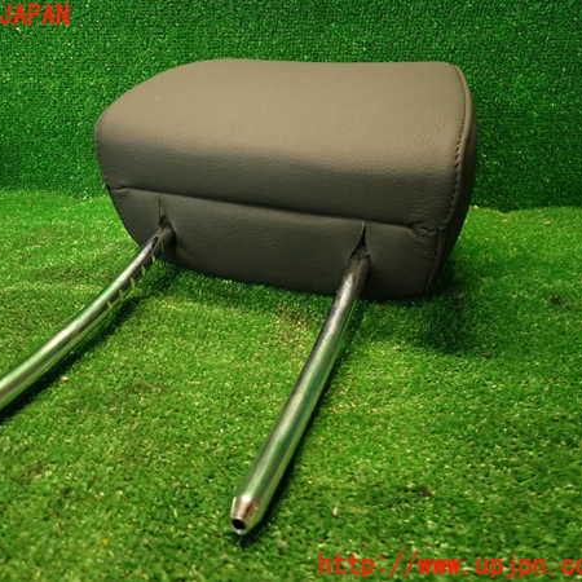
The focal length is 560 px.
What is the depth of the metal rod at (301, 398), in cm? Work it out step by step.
Edge pixels: (368, 264), (235, 533)
True size: about 15.5 cm
Size in the image = sqrt((368 - 235)^2 + (533 - 264)^2) = 300 px
Distance from the camera = focal length * true size / size in the image = 560 * 15.5 / 300 = 28.9 cm
